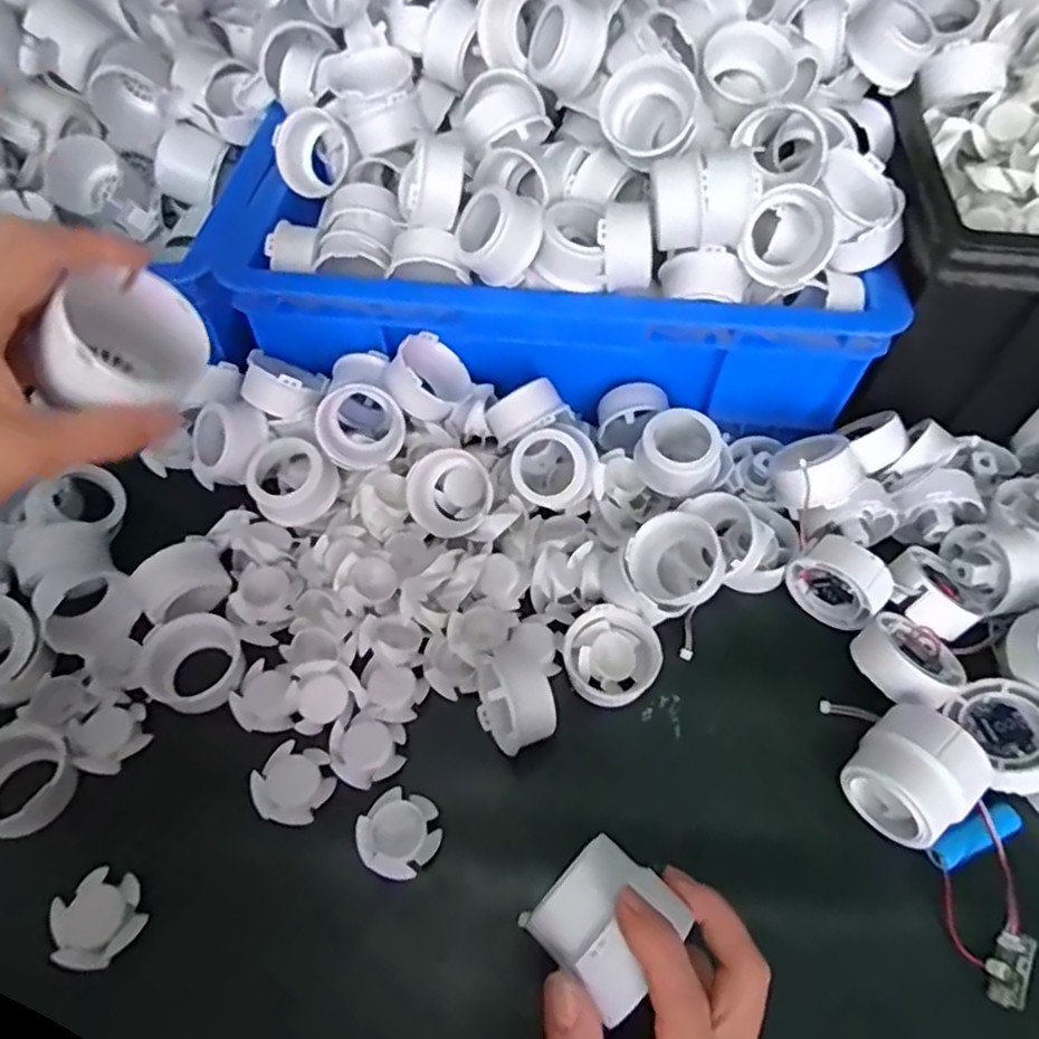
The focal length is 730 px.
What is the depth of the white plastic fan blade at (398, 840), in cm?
37.3
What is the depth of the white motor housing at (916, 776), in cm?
37.0
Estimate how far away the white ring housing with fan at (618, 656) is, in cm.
42.2
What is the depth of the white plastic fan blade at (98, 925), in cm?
34.6
